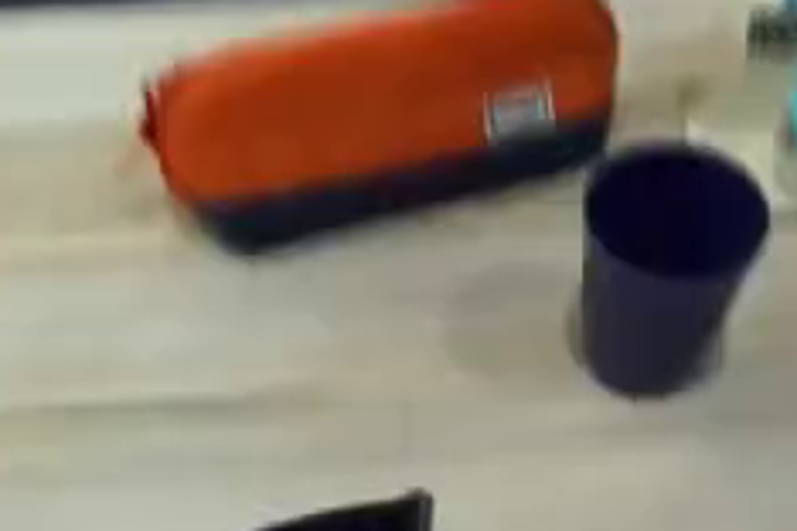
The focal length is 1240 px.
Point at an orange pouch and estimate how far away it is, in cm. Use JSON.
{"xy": [321, 131], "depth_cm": 57.9}
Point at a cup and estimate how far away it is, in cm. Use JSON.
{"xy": [676, 216], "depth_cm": 54.4}
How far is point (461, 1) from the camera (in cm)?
57.4
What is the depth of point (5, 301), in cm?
60.2
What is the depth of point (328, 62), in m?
0.562
